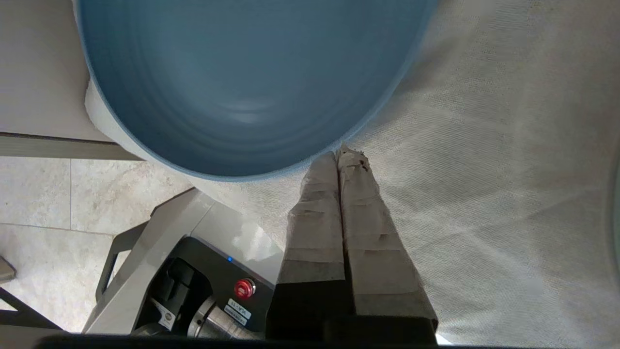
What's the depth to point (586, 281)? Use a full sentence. Point (586, 281) appears at a camera distance of 4.5 in.
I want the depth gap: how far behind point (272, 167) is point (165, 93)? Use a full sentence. Compared with point (272, 167), point (165, 93) is farther from the lens by 1.2 in.
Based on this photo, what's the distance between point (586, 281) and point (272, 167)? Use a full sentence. Point (272, 167) lies at a distance from point (586, 281) of about 5.4 in.
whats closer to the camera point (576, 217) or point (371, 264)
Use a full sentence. Out of point (576, 217) and point (371, 264), closest to the camera is point (371, 264).
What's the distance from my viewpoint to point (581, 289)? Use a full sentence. Relative to the camera, point (581, 289) sits at a depth of 4.6 in.
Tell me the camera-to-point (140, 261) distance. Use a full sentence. Looking through the camera, point (140, 261) is about 21.3 in away.
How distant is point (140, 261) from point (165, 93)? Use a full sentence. As the crow flies, point (165, 93) to point (140, 261) is 18.0 in.
